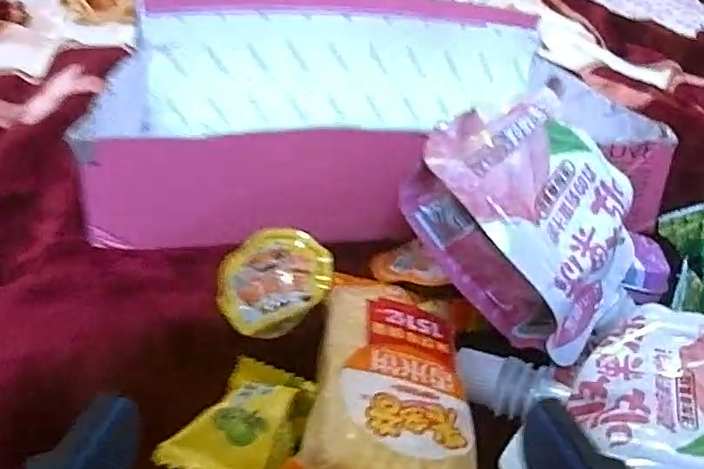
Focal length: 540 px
Query: The open pink box seen at 244,183 doesn't move. Which direction in the frame, up or down, does the orange cracker packet seen at 392,418 have to travel to reach it?
Result: up
Query: Which way, right or left, should the open pink box seen at 244,183 be shifted to be centred horizontally in the image?
Result: right
Query: For the orange cracker packet seen at 392,418 to reach the open pink box seen at 244,183, which depth direction relative to the camera is needed: farther or closer?
Result: farther
Query: The orange cracker packet seen at 392,418 is the target. Which way does the open pink box seen at 244,183 have to move in the image to reach it, right or left?
Result: right
Query: left or right: which way does the yellow packet seen at 244,426 go to reach the orange cracker packet seen at 392,418?
Result: right
